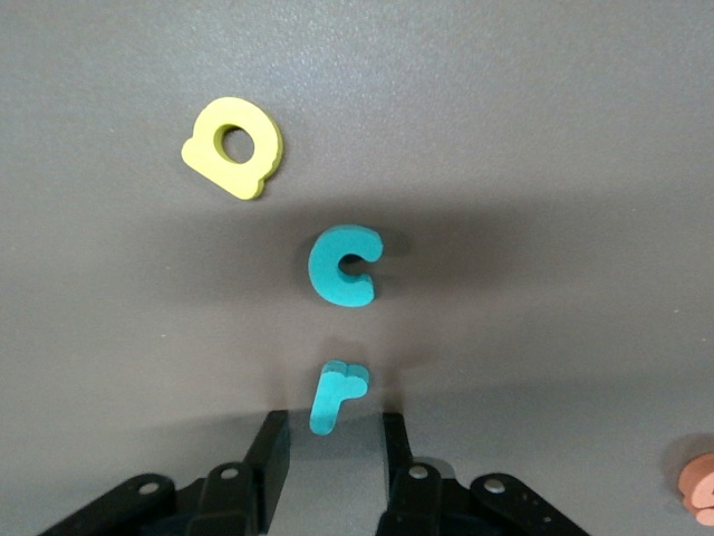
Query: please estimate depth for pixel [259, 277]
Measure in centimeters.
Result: 14.1
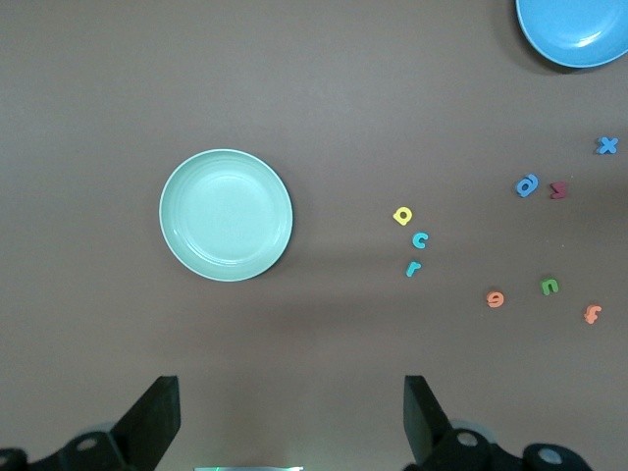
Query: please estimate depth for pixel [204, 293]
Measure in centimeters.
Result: 61.2
